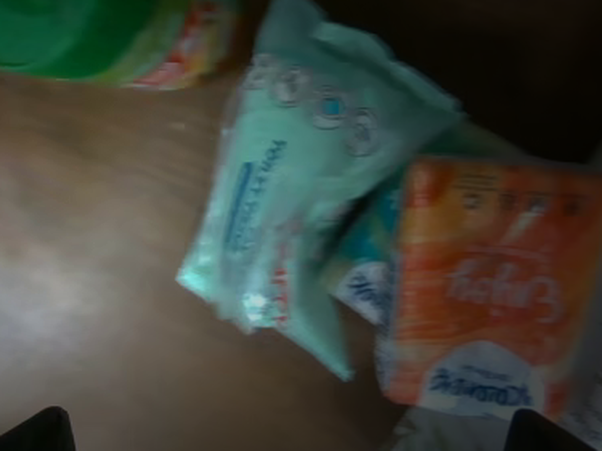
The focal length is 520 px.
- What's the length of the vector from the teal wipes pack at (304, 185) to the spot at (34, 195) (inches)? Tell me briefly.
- ~6.5 inches
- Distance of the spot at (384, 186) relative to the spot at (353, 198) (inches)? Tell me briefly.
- Looks like 0.4 inches.
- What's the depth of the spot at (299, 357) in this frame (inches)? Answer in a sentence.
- It's roughly 8.9 inches from the lens.
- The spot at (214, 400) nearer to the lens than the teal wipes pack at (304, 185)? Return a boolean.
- false
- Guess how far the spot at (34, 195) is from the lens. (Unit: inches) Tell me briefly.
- Looks like 10.1 inches.
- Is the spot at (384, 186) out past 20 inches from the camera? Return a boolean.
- false
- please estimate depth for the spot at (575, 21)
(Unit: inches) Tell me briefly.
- Approximately 6.8 inches.
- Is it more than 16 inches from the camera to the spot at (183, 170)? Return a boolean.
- false
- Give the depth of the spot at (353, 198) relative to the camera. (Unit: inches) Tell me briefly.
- 6.6 inches from the camera.
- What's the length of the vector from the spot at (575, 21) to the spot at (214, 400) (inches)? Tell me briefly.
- Around 8.3 inches.
